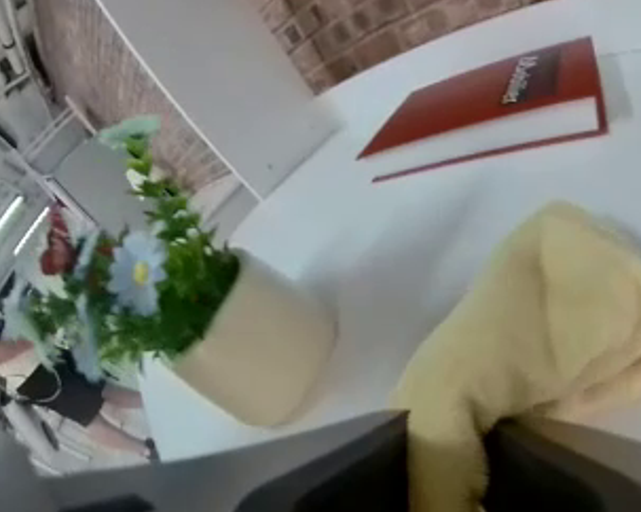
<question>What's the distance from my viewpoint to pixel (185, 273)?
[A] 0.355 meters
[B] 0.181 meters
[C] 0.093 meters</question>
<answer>B</answer>
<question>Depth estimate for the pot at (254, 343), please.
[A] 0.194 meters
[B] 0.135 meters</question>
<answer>A</answer>
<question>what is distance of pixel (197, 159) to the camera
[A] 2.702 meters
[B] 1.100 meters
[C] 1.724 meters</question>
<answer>C</answer>
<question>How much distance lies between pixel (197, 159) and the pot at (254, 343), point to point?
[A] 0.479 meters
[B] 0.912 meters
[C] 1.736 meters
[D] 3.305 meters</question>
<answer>C</answer>
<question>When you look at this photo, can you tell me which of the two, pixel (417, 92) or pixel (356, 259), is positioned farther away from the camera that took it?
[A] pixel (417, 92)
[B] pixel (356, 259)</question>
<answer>A</answer>
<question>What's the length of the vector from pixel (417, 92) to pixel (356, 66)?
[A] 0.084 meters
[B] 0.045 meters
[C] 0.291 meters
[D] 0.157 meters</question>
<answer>C</answer>
